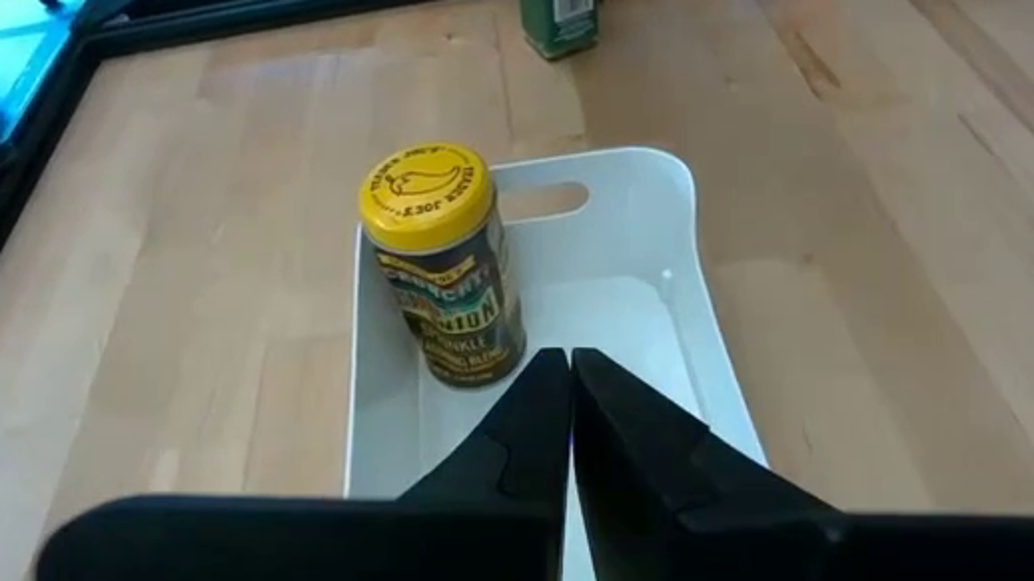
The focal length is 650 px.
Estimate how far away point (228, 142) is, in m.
0.448
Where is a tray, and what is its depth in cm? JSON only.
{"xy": [613, 292], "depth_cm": 32.1}
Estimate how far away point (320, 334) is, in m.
0.336
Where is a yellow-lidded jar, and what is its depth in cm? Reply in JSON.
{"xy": [428, 192], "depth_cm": 22.3}
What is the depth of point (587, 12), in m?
0.432
